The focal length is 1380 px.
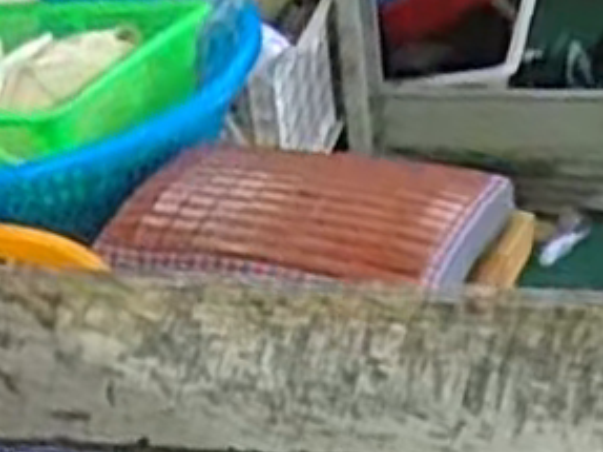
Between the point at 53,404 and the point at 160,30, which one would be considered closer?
the point at 53,404

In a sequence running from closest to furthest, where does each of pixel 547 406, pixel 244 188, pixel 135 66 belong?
pixel 547 406
pixel 244 188
pixel 135 66

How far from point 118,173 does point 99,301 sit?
728 mm

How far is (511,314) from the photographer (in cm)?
59.9

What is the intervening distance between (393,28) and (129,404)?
1514 millimetres

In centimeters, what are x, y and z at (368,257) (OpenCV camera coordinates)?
(5.4, 2.6, 111.4)

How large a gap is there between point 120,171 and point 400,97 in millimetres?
727

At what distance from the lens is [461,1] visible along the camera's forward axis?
6.867 feet

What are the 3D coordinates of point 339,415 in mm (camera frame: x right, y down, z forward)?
(18, 90, 652)

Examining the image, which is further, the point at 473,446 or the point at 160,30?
the point at 160,30

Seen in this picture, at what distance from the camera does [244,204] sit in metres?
1.216

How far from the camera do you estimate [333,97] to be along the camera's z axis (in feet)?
6.268

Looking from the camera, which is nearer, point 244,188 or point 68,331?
point 68,331

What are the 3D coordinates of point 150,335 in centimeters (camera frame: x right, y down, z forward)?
(-7.1, 5.2, 65.0)

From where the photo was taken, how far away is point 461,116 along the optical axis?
200.9 centimetres

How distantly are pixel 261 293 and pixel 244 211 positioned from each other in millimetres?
590

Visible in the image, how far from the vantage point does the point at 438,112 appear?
2.001 m

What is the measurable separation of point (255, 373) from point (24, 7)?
3.616 ft

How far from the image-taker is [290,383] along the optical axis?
0.646 m

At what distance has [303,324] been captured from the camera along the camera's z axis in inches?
24.63

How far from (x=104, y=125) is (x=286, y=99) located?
0.414 metres

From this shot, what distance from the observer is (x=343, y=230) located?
1.151 m

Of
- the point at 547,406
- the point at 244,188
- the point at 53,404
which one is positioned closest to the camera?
the point at 547,406
